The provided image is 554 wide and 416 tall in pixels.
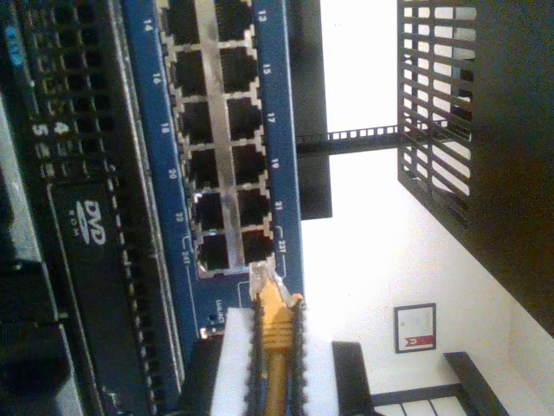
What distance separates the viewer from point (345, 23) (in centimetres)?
282.5

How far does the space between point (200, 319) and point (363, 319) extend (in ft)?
10.226

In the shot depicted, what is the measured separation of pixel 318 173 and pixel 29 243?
8.561 feet

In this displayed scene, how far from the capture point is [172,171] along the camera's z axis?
0.156 m

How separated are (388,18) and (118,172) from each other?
2935 mm

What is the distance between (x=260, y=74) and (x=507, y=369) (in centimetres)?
376.9

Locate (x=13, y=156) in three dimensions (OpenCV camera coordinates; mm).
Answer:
(-70, -13, 139)

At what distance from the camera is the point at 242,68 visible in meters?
0.150

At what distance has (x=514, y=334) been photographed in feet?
11.602

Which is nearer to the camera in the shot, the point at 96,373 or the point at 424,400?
the point at 96,373

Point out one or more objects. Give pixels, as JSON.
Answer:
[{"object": "cable", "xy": [277, 347]}]

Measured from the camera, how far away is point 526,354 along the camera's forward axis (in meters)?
3.402

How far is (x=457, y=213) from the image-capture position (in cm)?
44.0

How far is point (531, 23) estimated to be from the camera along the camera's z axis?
0.979ft

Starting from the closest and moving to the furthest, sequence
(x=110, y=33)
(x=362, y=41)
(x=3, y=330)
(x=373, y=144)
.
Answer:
(x=110, y=33), (x=3, y=330), (x=373, y=144), (x=362, y=41)

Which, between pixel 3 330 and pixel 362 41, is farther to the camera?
pixel 362 41

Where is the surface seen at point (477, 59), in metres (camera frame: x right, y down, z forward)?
(0.136, -0.103, 0.374)

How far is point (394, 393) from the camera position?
3.409 meters
